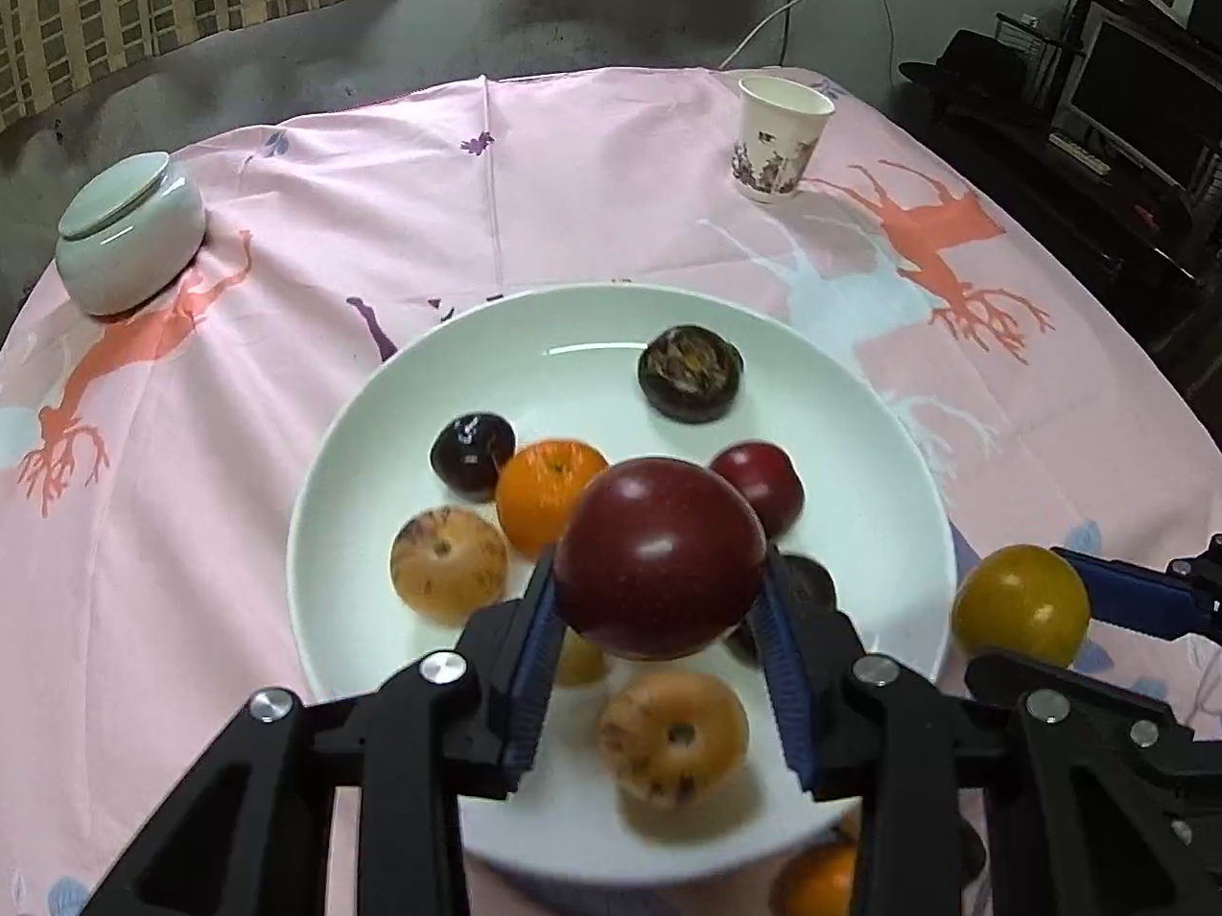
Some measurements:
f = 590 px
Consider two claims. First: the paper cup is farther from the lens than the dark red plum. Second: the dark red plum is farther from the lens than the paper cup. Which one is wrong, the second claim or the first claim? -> The second claim.
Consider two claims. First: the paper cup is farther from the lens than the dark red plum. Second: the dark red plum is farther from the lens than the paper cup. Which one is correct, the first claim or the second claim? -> The first claim.
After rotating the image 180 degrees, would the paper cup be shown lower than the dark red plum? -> Yes.
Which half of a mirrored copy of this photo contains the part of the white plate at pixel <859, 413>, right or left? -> Left.
